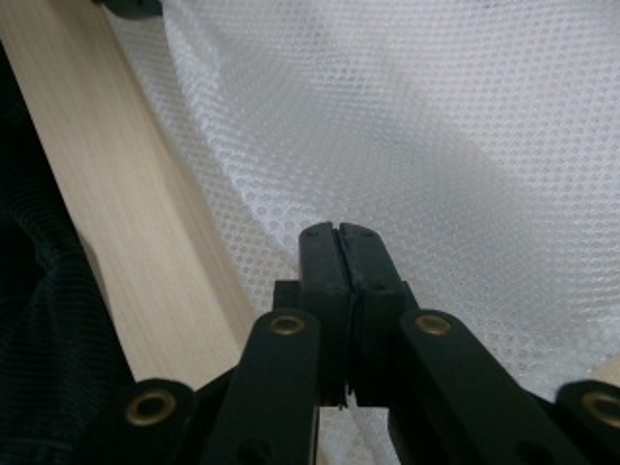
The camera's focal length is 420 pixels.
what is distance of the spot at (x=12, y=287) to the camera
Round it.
Approx. 19 cm
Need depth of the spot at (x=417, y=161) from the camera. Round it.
Approx. 17 cm
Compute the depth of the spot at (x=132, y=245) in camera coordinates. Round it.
Approx. 18 cm
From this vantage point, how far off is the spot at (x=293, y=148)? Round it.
Approx. 15 cm
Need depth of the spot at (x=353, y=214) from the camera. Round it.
Approx. 14 cm
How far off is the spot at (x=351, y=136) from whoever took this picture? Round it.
Approx. 17 cm
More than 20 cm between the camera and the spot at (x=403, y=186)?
No
